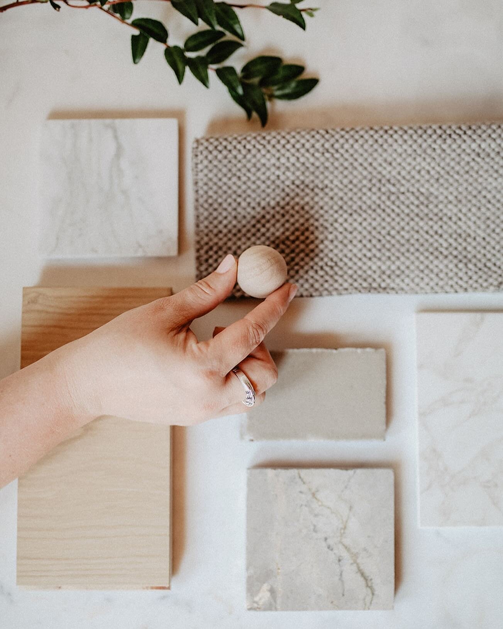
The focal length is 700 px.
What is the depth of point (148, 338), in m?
0.405
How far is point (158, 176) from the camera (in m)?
0.490
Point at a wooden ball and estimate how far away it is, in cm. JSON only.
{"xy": [261, 270], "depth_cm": 41.7}
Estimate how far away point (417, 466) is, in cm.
48.2
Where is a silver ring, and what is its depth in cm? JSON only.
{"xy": [246, 387], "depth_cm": 41.7}
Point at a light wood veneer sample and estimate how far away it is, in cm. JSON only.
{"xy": [92, 470], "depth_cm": 47.3}
